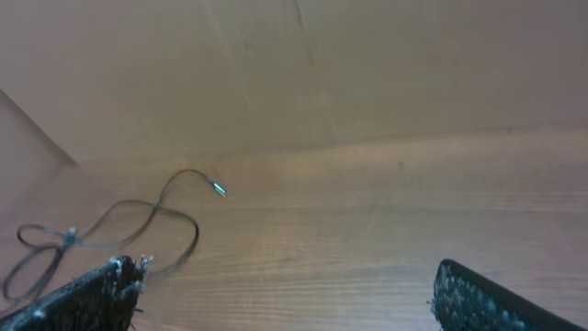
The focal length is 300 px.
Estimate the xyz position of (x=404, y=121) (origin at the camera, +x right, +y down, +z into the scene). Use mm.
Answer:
(200, -75, 527)

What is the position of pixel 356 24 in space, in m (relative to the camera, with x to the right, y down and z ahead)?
(0.093, -0.202, 0.430)

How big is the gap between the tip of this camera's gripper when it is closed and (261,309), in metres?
0.35

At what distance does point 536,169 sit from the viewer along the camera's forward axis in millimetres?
424

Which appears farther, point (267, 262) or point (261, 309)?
point (267, 262)

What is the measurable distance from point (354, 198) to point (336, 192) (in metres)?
0.03

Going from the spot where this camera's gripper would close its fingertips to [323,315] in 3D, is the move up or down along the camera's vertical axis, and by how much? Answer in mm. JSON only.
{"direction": "down", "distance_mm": 157}

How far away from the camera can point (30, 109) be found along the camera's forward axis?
2.516ft

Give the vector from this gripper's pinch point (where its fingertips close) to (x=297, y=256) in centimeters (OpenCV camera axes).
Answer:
(0.9, 10.4, 35.1)

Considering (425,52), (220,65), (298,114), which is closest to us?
(425,52)

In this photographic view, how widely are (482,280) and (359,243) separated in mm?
368

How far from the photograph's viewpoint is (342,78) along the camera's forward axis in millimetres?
496

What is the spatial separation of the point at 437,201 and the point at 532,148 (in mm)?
171

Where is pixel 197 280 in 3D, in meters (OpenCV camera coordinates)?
(-0.149, 0.186, 0.473)

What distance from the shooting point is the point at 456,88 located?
0.46 meters

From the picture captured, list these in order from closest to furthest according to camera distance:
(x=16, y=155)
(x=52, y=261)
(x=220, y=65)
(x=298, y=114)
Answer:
(x=220, y=65) < (x=298, y=114) < (x=52, y=261) < (x=16, y=155)

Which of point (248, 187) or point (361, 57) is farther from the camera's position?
point (248, 187)

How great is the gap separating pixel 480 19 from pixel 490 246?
0.29 metres

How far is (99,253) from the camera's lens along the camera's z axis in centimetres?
59.1

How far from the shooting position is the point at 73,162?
2.976 feet

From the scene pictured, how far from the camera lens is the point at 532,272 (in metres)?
0.34

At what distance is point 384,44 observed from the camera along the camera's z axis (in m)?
0.44

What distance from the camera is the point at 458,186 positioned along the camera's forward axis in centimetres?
44.5

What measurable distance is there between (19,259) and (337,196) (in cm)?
72.0

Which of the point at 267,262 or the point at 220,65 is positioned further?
the point at 220,65

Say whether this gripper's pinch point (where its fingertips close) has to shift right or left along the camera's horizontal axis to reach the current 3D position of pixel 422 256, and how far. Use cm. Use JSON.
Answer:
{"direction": "right", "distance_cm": 17.1}

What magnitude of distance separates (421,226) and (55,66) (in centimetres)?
78.0
